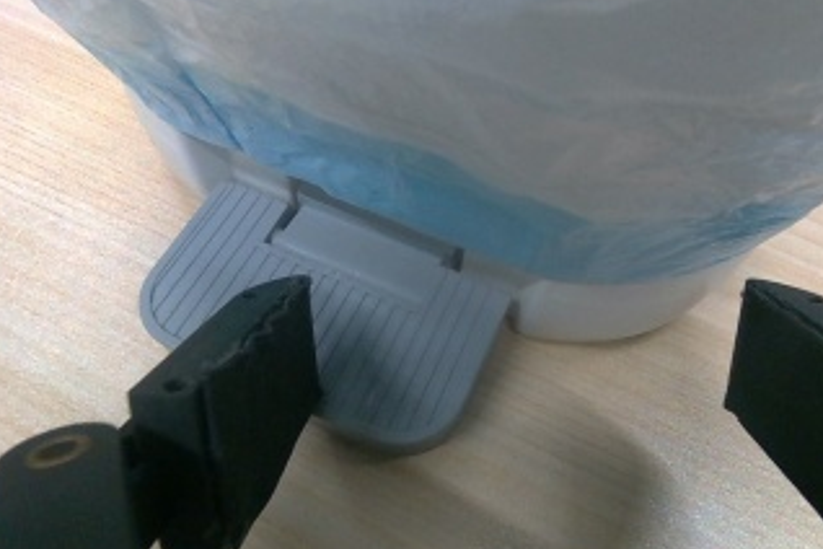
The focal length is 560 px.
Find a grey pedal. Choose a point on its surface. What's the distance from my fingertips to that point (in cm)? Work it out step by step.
Where the fingertips would meet: pixel (516, 312), depth ≈ 11.2 cm
Grey pedal: pixel (342, 335), depth ≈ 9.5 cm
Forward = object depth − fingertip depth = 9.5 − 11.2 = -1.7 cm
Right of the fingertips ≈ -3.1 cm
Down from the fingertips ≈ 0.3 cm
Total distance = √(forward² + right² + down²) = √((-1.7)² + (-3.1)² + 0.3²) = 3.5 cm
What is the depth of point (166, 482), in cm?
6.2
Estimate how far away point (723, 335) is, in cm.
14.1
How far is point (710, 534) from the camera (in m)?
0.111
